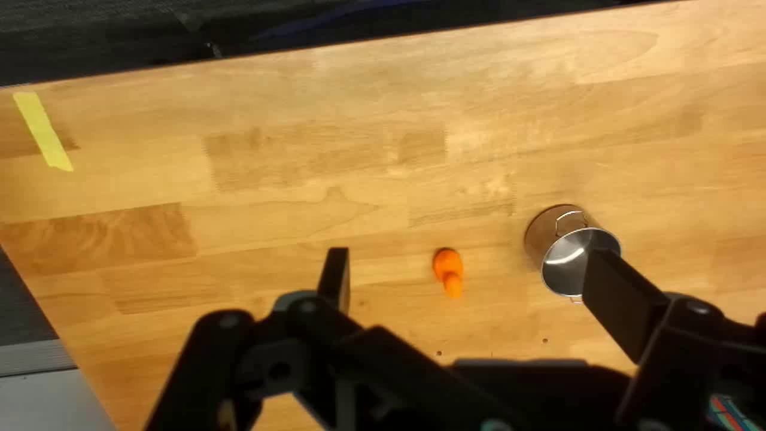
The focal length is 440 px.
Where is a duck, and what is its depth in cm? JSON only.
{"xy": [448, 269], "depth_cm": 55.5}
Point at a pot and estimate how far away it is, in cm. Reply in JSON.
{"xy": [547, 233], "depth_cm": 53.1}
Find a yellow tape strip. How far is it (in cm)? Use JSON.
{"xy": [43, 131], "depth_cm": 47.3}
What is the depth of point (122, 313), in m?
0.595
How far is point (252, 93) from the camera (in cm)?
46.4
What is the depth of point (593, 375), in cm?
9.3
